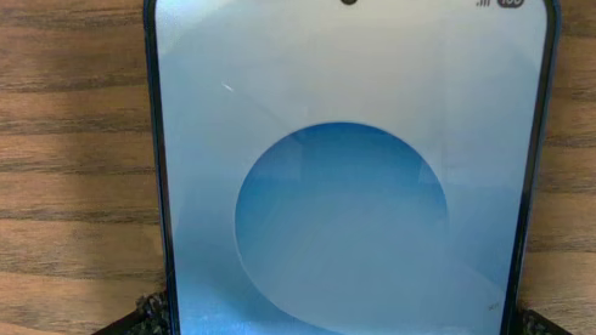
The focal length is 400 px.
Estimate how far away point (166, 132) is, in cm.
7.7
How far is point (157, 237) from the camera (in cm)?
9.4
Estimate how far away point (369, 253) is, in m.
0.083
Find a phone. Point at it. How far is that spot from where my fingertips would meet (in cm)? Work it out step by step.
Where the fingertips would meet: pixel (337, 329), depth: about 9.5 cm
Phone: pixel (350, 85), depth: about 7.5 cm
Ahead = object depth - fingertip depth = 7.5 - 9.5 = -2.0 cm
Right of the fingertips: about 0.3 cm
Down from the fingertips: about -5.3 cm
Distance = sqrt(ahead^2 + right^2 + down^2) = sqrt((-2.0)^2 + 0.3^2 + (-5.3)^2) = 5.7 cm
